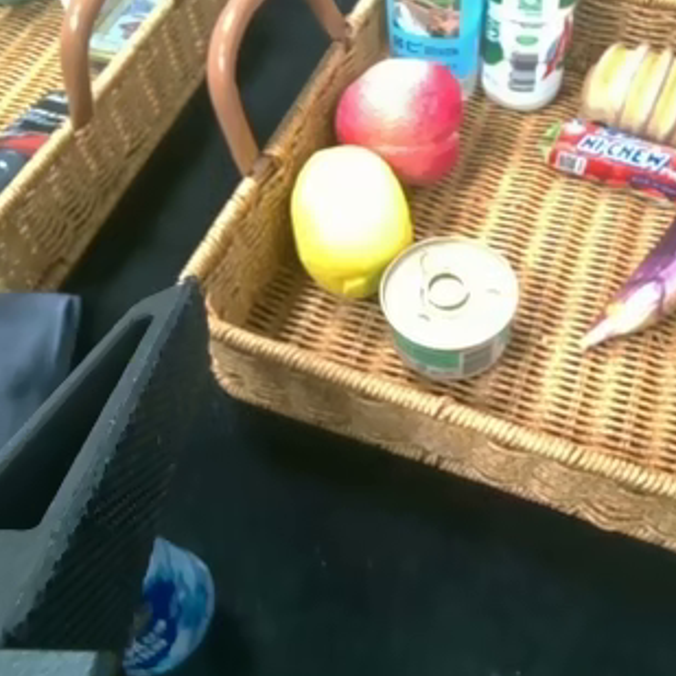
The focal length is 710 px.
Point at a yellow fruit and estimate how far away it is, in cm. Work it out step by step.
Position in the image: (351, 215)
Edges: (351, 147), (351, 296)
Size in the image = 296 - 147 = 149 px
Real size ≈ 7.7 cm
Depth = focal length * real size / size in the image = 710 * 7.7 / 149 = 36.7 cm
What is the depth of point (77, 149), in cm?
38.9
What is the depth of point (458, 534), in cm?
32.9
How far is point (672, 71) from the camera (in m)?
0.413
